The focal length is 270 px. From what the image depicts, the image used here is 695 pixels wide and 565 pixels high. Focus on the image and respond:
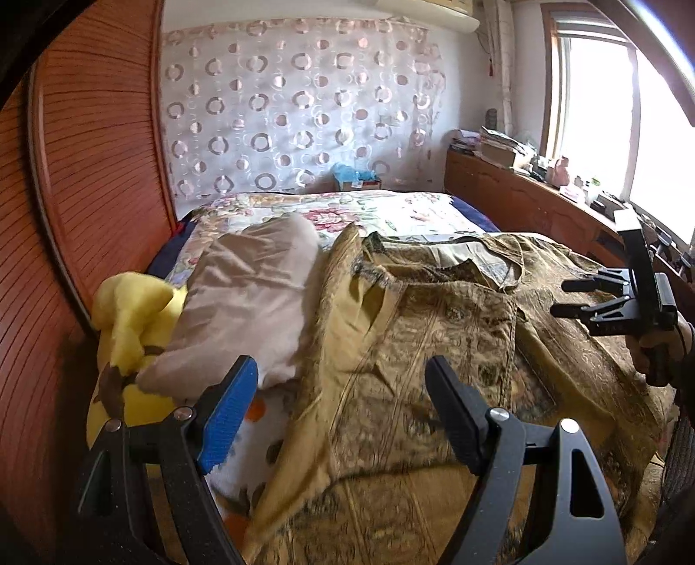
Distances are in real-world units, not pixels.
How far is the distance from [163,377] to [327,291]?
160mm

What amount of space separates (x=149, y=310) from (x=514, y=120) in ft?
8.333

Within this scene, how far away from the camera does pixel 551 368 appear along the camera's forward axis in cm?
18.5

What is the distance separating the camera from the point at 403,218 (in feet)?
3.706

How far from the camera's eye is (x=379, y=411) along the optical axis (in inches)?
6.65

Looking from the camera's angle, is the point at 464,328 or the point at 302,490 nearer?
the point at 302,490

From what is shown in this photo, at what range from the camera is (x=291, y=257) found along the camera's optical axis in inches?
10.66

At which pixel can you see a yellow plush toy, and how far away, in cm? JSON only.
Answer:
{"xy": [126, 330], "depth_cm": 28.3}

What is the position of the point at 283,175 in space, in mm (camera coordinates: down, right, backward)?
(-876, -426, -1854)

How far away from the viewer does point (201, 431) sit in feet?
0.209

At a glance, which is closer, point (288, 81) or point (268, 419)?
point (268, 419)

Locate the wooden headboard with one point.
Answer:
(95,183)

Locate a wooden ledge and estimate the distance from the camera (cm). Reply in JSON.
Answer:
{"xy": [521, 196], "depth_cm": 137.6}

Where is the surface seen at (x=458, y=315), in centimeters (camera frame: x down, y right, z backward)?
(2.2, 11.8, -24.9)

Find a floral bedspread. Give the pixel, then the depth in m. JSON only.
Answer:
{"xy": [347, 213], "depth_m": 1.162}

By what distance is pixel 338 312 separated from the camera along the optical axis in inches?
9.14

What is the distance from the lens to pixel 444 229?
3.513ft

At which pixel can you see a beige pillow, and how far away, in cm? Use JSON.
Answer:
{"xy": [247, 300], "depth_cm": 22.6}

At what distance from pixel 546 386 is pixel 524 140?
2.254m

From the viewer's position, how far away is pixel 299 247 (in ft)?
0.928

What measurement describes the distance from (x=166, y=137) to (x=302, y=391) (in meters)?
2.153

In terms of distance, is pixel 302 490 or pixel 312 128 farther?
pixel 312 128
